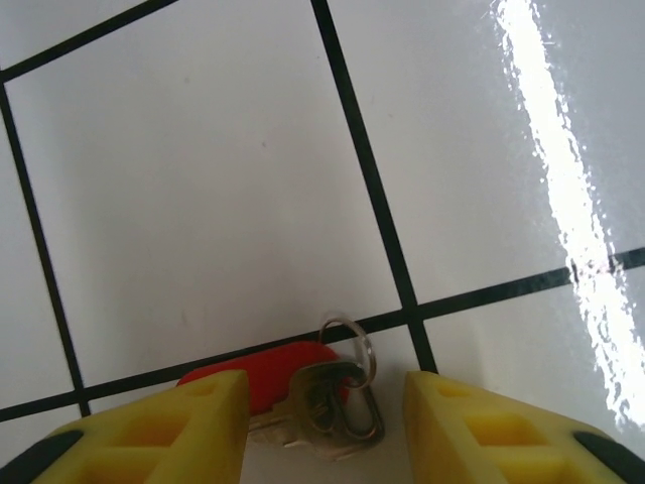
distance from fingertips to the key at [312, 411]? About 1.0 centimetres
